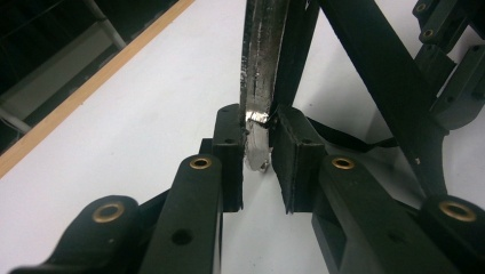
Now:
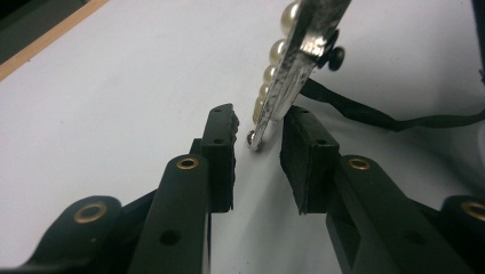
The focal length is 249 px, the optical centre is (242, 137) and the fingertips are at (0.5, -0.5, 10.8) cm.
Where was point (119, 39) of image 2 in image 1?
[153, 82]
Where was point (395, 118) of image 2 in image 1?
[365, 141]
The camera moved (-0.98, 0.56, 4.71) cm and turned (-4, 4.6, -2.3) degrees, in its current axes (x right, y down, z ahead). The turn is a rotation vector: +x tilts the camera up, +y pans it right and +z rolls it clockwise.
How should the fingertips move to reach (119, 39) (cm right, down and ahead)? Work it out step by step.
In image 1: (153, 82)
Lens distortion: small, but the parallax is too slight for a reliable depth
Depth by eye: about 26.4 cm
Right of the camera: about -13.2 cm
Down from the camera: about -10.5 cm
From the fingertips = (right, down, depth) - fingertips = (-13.2, -10.5, 26.4) - (0.5, -0.5, 10.8) = (-13.7, -10.0, 15.6) cm
If I closed now, would that point be between the fingertips? no
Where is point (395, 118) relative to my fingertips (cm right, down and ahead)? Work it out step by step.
In image 1: (365, 141)
Lens distortion: small
With the camera's turn undone = (365, 141) rotated by (4, -4.6, 2.3) degrees = (341, 128)
Parallax in x = 341 - 395 = -54 px
Pixels from centre = 341 - 242 = 99 px
Depth = (focal length * move right - pixels from centre * move ahead) / parallax = (249 * (-0.98) - 99 * 4.71) / (-54) = (-244.02 - 466.29) / (-54) = -710.31 / (-54) = 13.2 cm
Right of the camera = (x - centre x) * depth / focal length = (395 - 242) * 13.2 / 249 = 8.1 cm
Down from the camera = (y - centre y) * depth / focal length = (118 - 137) * 13.2 / 249 = -1.0 cm
From the fingertips = (right, down, depth) - fingertips = (8.1, -1.0, 13.2) - (0.5, -0.5, 10.8) = (7.6, -0.5, 2.4) cm
If I closed now, would that point be between the fingertips? no
